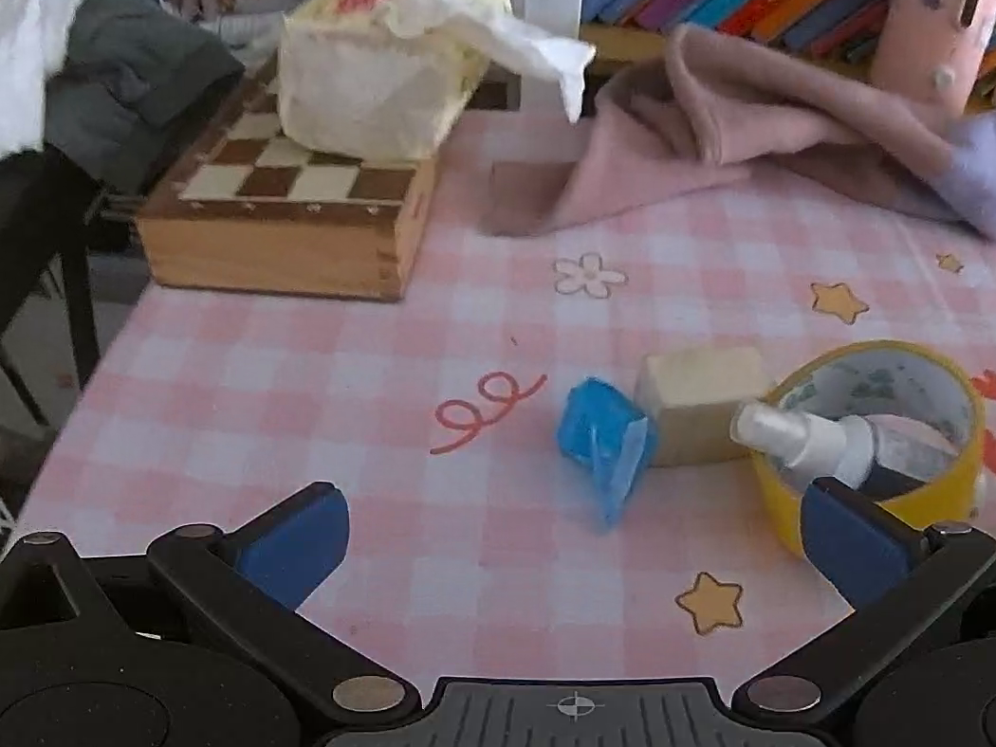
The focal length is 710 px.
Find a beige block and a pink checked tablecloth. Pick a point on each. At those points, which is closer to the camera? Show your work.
Beige block: pixel (699, 402), depth ≈ 26.8 cm
Pink checked tablecloth: pixel (386, 381), depth ≈ 31.0 cm
Depths: 26.8 < 31.0
Closer to the camera: beige block
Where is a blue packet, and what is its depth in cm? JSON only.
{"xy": [599, 438], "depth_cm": 26.7}
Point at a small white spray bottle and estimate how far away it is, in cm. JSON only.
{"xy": [804, 435], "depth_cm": 24.2}
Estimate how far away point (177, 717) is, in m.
0.051
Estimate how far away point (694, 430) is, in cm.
27.7
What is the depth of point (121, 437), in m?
0.269
